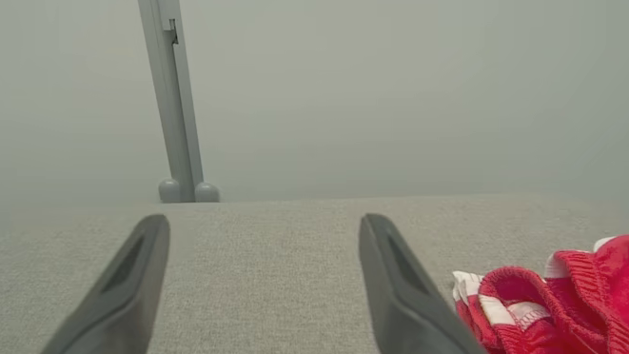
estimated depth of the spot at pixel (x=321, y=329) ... 30 cm
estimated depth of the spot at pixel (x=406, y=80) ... 70 cm
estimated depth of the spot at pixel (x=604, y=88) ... 72 cm
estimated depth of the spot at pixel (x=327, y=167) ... 77 cm
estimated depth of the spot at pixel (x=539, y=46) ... 69 cm
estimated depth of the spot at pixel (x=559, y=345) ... 26 cm
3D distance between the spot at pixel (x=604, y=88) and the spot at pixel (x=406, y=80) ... 28 cm
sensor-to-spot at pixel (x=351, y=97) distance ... 71 cm
